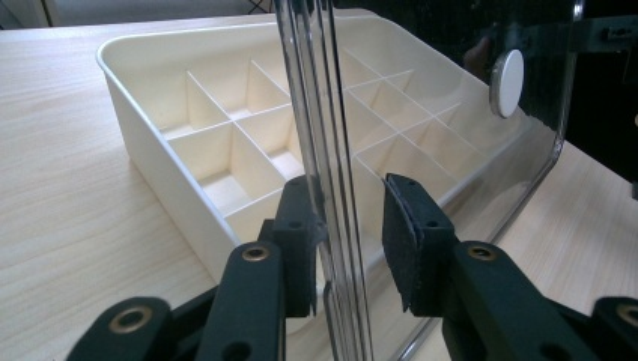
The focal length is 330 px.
Input: how far is it the spot at 33,337 to the cream box seen at 172,98
Output: 0.166 m
Input: Let me know whether the cream box seen at 172,98 is farther from the camera than 0.14 m.
Output: Yes
Input: camera to the spot at 209,229 longer than camera to the spot at 77,218?
Output: No
